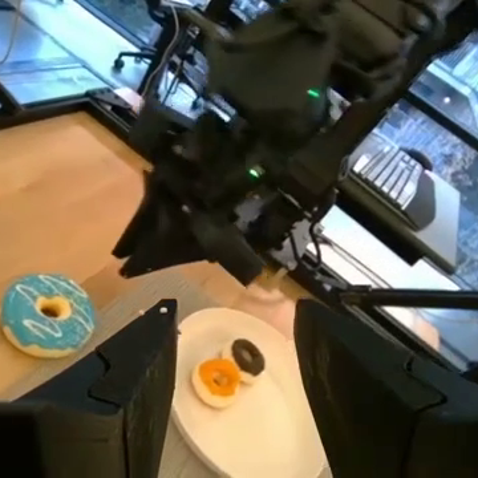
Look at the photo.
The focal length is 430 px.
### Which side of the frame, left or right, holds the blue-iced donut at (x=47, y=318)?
left

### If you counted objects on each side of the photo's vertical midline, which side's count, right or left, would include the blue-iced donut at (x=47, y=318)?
left

